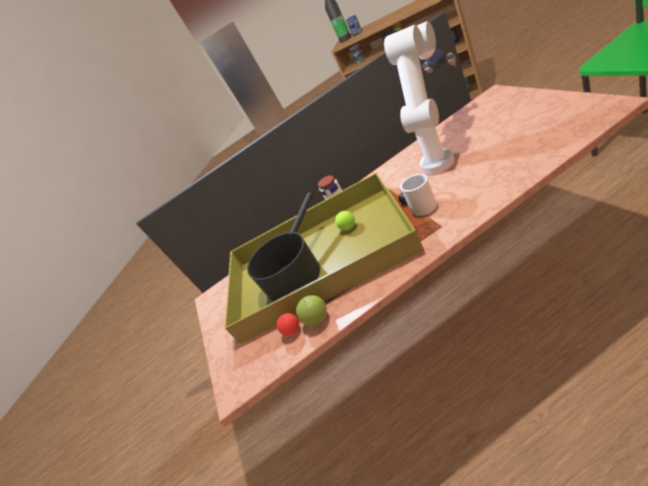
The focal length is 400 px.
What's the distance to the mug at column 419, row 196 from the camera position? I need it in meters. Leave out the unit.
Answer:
1.19
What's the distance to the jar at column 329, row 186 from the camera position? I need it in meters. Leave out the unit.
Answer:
1.46
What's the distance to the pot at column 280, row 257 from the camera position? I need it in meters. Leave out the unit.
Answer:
1.36
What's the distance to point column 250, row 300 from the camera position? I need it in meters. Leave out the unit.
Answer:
1.32
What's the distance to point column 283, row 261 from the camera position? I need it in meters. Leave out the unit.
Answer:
1.36
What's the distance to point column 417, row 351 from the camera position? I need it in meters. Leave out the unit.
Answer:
1.66
